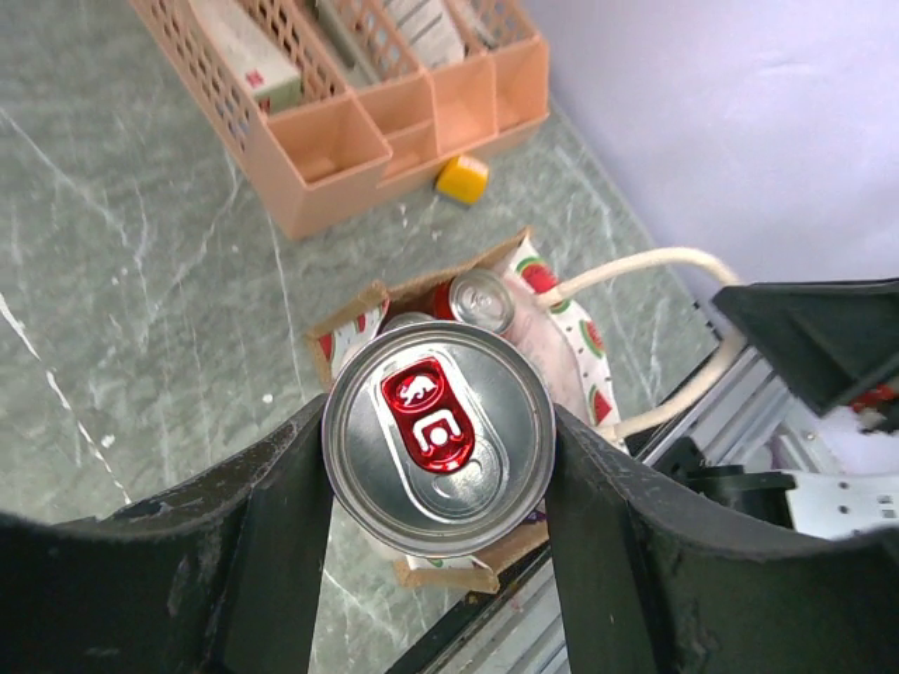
Estimate the camera's range to the can seen at <438, 424>. Measure in centimeters. Answer: 12.3 centimetres
Looking at the can seen at <438, 424>, how wide is it (centimeters)? Answer: 5.1 centimetres
